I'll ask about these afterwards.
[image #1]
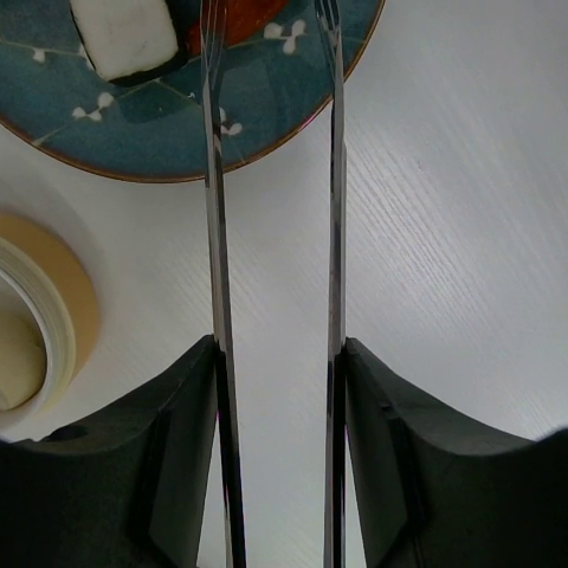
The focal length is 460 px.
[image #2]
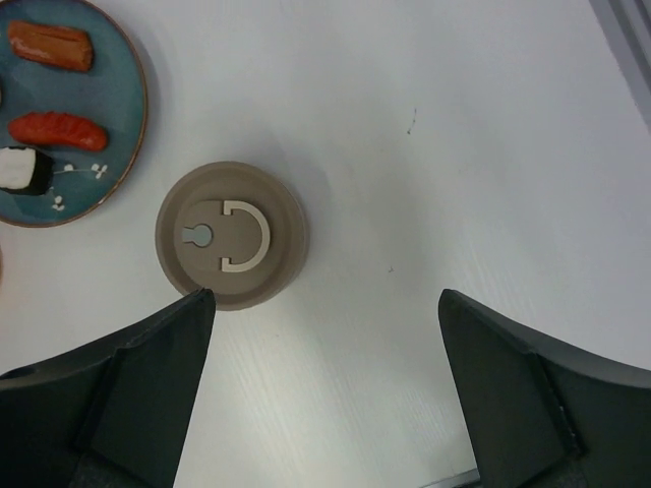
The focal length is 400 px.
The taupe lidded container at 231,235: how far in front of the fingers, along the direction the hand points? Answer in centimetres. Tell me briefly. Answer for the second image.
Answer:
The axial distance from the jaws to the taupe lidded container at 231,235 is 12.2 cm.
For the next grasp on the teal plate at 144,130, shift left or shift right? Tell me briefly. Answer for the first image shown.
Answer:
To bring the tool in line with the teal plate at 144,130, nudge it left.
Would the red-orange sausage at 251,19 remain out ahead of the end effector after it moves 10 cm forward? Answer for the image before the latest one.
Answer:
yes
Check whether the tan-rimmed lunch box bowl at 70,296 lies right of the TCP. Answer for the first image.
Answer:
no
